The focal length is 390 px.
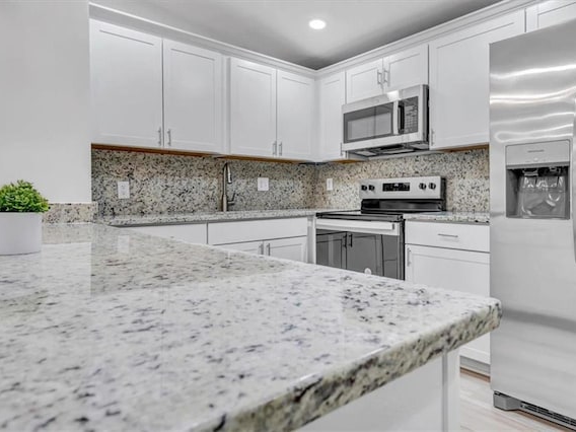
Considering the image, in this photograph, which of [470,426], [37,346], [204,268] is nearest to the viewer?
[37,346]

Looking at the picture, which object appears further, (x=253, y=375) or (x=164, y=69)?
(x=164, y=69)

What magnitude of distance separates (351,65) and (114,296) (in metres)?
3.26

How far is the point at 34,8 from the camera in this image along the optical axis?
1825 millimetres

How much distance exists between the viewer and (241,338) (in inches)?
14.3

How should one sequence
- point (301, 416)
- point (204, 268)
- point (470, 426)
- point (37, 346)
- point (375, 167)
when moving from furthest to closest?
1. point (375, 167)
2. point (470, 426)
3. point (204, 268)
4. point (37, 346)
5. point (301, 416)

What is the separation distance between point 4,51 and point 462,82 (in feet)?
8.55

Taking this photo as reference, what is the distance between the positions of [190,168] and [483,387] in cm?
258

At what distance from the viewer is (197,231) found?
2659 mm

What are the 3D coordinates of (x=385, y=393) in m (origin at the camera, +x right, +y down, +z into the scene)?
(0.10, 0.19, 0.42)

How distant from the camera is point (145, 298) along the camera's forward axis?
1.67ft

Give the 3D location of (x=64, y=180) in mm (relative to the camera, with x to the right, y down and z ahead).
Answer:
(-1093, -176, 1932)

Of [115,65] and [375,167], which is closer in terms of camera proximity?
[115,65]

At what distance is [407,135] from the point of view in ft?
9.49

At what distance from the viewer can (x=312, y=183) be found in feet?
13.9

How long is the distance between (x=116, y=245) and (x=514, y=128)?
1.83 metres

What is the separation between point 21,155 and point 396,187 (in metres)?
2.59

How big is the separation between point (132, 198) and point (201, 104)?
88 cm

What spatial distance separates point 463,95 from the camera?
265 cm

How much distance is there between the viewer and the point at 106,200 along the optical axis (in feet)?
9.53

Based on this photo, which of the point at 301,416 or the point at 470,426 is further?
the point at 470,426

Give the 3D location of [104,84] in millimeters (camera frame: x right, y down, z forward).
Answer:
(-1178, -845, 2543)

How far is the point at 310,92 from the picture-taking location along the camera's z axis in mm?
3686
